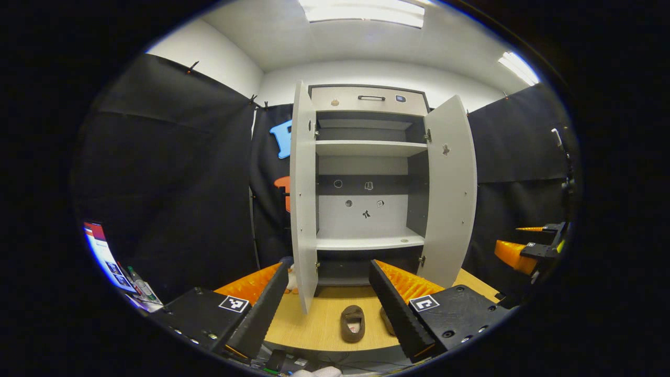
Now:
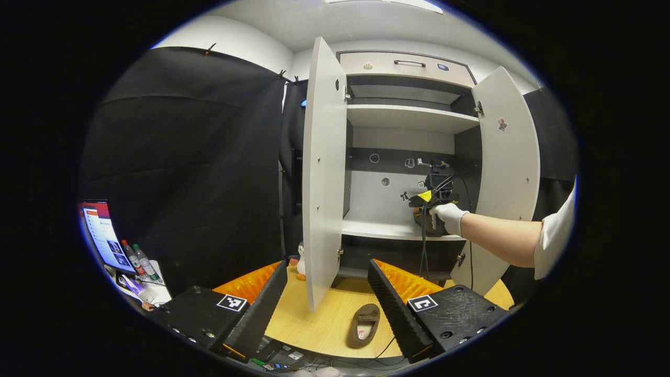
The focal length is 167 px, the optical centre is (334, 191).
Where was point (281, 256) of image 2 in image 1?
hidden
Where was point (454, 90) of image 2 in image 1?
[408, 120]
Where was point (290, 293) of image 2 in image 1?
[279, 306]
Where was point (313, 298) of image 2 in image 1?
[305, 305]
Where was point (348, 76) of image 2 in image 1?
[318, 112]
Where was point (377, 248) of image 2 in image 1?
[347, 259]
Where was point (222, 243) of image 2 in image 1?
[204, 266]
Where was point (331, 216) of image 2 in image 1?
[308, 235]
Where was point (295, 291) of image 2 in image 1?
[283, 304]
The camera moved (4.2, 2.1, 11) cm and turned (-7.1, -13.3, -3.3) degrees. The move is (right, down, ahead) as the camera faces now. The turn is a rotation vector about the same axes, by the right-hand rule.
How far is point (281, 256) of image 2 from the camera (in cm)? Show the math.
In image 1: hidden, so can't triangulate
Depth by eye ≈ 127.5 cm
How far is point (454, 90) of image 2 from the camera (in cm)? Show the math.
In image 1: (408, 120)
Lens distortion: too large to triangulate
Depth by eye ≈ 40.6 cm
